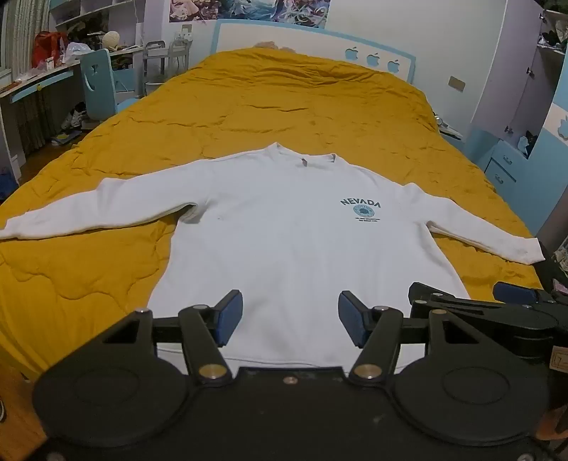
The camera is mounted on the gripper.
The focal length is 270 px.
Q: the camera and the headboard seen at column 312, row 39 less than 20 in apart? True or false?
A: false
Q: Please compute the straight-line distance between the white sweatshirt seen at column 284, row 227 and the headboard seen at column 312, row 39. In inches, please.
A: 70.4 in
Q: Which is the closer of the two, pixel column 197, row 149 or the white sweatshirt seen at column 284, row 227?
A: the white sweatshirt seen at column 284, row 227
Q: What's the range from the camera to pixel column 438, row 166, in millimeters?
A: 839 mm
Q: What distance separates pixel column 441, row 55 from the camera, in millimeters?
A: 1515 mm
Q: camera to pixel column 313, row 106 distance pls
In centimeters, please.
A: 113.9 cm
